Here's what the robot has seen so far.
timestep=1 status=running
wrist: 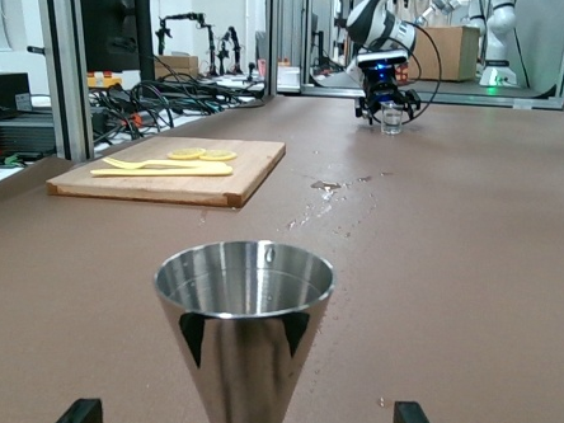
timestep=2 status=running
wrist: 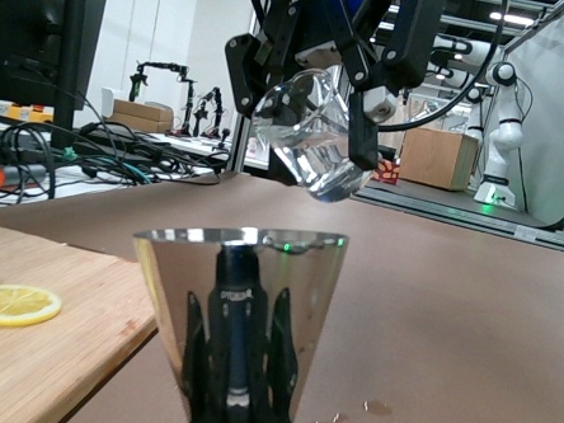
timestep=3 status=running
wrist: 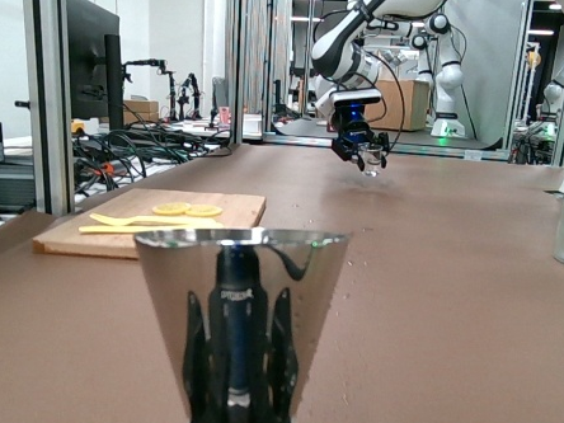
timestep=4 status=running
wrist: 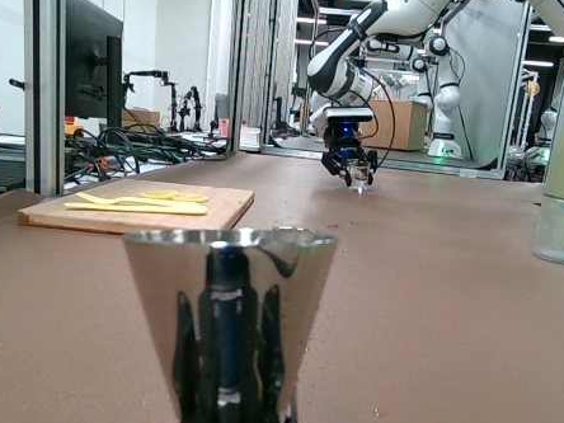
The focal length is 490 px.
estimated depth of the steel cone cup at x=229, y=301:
9.5 centimetres.
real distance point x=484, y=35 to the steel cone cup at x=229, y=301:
328.4 centimetres.
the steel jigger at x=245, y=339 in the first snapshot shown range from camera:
11.3 centimetres.
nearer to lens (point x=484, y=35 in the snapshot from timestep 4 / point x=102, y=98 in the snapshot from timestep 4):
Point x=102, y=98 in the snapshot from timestep 4.
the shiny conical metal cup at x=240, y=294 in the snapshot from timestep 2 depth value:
10.7 centimetres.
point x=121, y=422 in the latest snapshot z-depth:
23.5 centimetres.
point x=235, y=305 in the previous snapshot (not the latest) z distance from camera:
9.7 centimetres.
